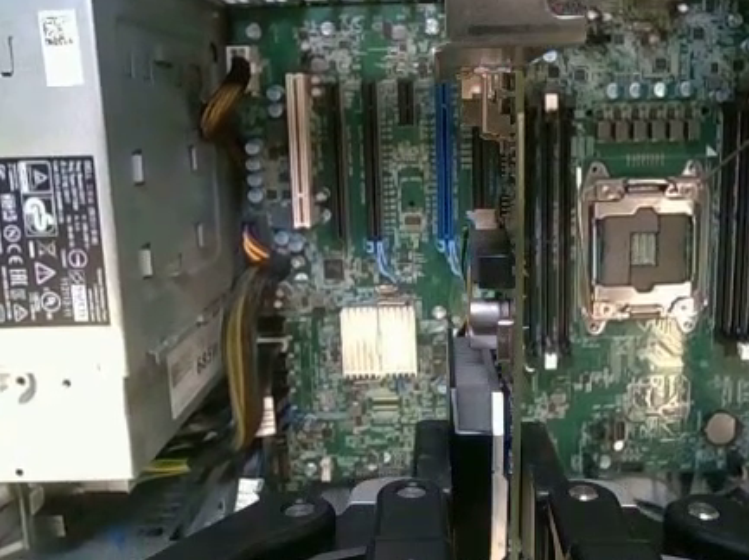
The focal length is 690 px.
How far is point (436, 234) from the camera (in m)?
0.395
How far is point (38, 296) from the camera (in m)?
0.255
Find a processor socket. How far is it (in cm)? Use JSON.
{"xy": [642, 225], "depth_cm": 39.5}
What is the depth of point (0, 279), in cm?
25.4
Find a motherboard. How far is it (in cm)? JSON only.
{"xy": [658, 151], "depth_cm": 39.1}
